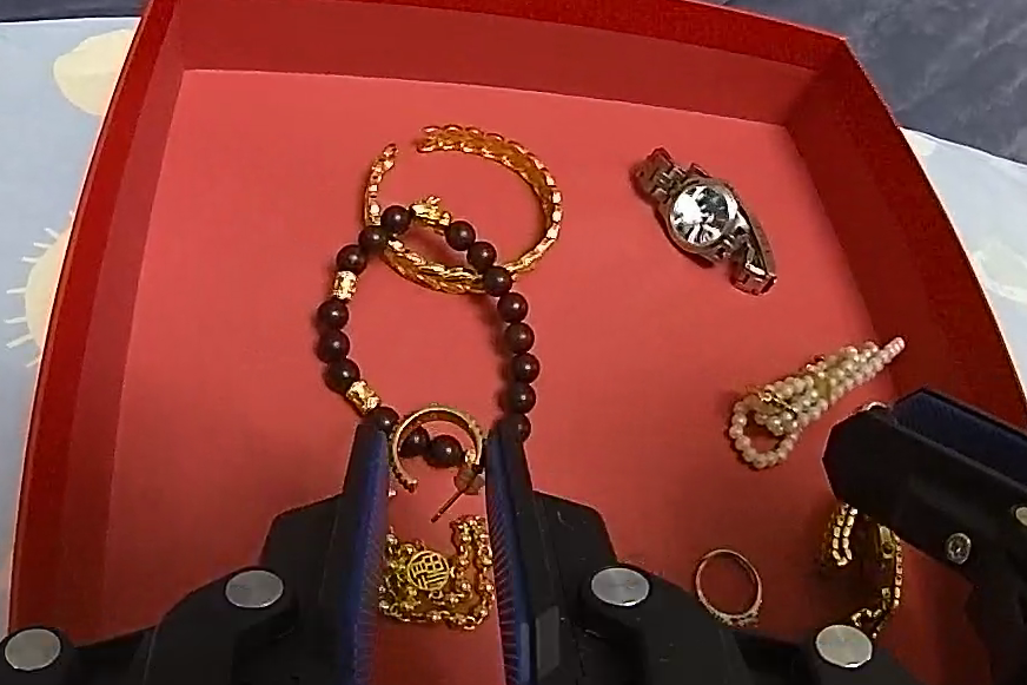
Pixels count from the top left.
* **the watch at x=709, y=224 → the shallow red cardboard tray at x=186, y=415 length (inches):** 6.4
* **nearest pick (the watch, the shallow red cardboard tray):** shallow red cardboard tray
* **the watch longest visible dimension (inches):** 2.2
